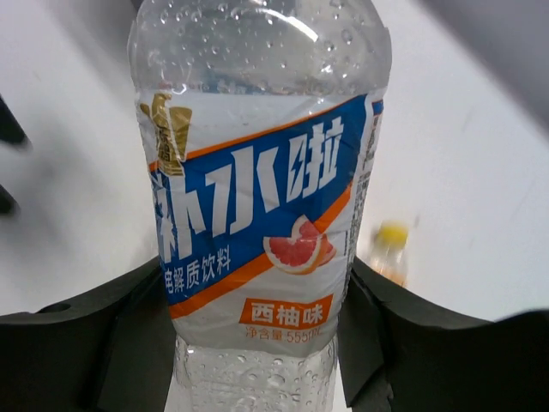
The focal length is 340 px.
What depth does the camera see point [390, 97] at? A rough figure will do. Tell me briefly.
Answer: 453 mm from the camera.
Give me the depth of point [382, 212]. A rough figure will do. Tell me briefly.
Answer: 421 mm, roughly.
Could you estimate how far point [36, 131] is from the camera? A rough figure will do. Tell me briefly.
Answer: Close to 427 mm.
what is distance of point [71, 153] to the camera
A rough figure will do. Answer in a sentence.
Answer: Point [71, 153] sits about 422 mm away.
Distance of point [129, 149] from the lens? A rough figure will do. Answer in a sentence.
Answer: The camera is 426 mm from point [129, 149].
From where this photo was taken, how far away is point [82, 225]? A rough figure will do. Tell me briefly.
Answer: About 405 mm.
